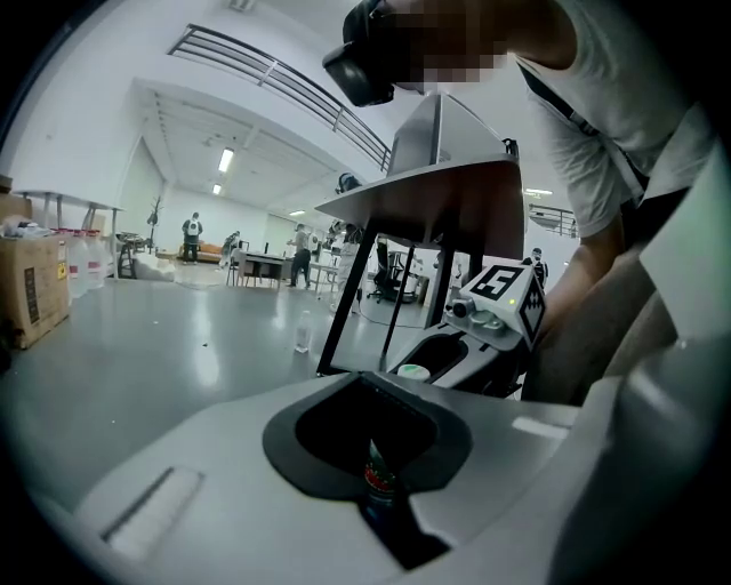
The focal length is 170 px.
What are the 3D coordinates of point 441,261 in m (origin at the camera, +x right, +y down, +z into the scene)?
(0.264, -0.088, 0.515)

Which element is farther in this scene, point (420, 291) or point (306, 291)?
point (420, 291)

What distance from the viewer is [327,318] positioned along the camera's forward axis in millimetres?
1693

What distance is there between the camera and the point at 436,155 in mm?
412

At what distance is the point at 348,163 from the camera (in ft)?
9.111

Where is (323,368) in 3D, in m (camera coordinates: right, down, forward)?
(-0.169, 0.383, 0.769)

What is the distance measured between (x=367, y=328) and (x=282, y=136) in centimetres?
301.6

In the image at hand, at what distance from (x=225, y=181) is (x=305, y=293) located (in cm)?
478.9

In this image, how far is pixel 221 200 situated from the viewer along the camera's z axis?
4.898 metres

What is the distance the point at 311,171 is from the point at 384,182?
4065mm

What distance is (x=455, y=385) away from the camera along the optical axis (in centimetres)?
14.3

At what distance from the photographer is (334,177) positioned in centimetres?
358.6

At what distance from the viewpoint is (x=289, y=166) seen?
322.5 cm

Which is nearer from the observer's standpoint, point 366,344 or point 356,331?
point 366,344

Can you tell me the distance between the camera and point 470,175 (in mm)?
244

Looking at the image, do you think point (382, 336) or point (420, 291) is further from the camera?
point (420, 291)

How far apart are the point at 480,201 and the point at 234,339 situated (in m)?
1.270

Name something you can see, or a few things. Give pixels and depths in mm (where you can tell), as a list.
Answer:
- small bottle [300,335]: 922 mm
- red label [380,477]
